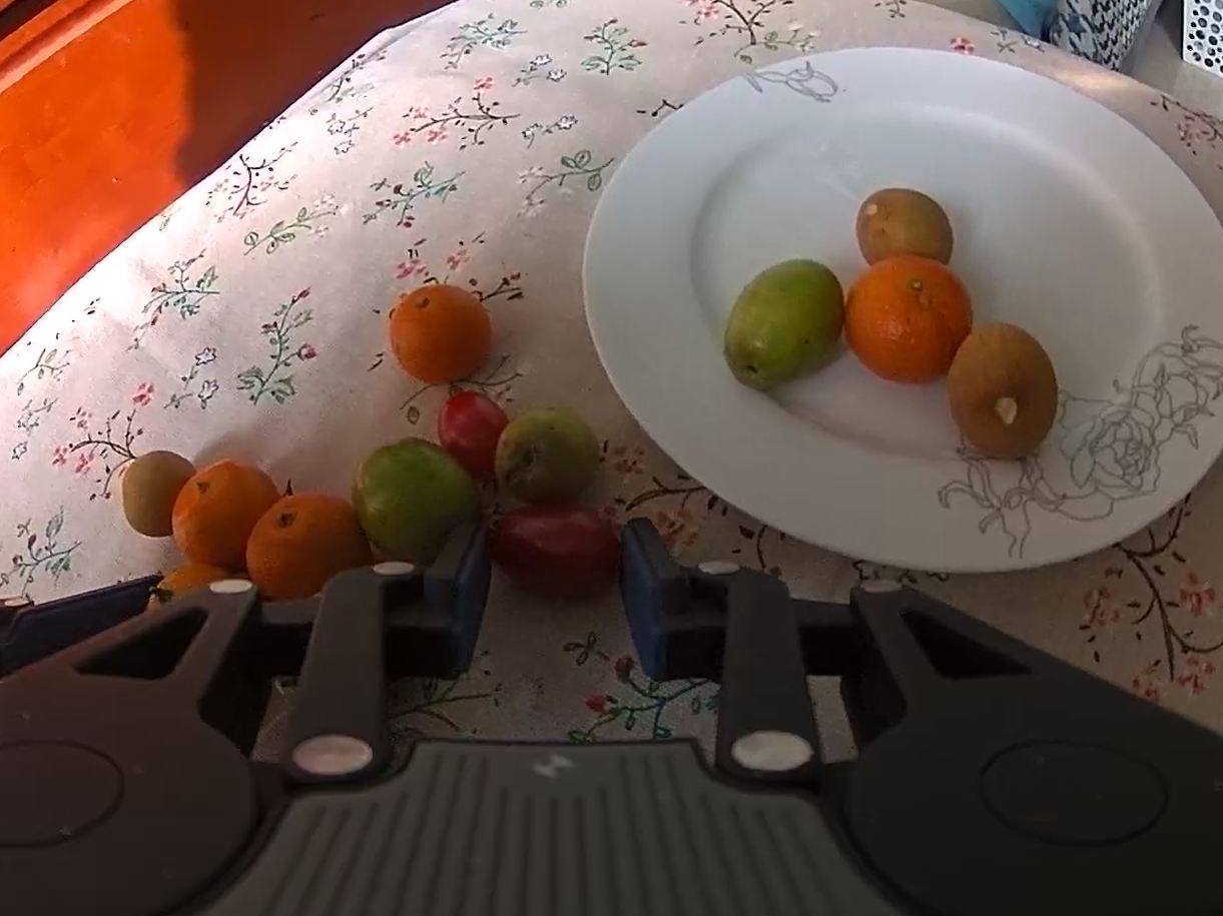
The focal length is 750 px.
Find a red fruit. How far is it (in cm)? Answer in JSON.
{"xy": [563, 553], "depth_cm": 16.0}
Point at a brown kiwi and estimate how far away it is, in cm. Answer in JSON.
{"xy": [151, 481], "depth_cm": 19.9}
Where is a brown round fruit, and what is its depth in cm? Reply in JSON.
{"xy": [1003, 376], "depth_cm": 14.2}
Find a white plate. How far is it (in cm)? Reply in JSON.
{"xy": [1087, 240], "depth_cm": 18.5}
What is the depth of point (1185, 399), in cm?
13.7
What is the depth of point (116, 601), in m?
0.147
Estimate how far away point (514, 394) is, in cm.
21.5
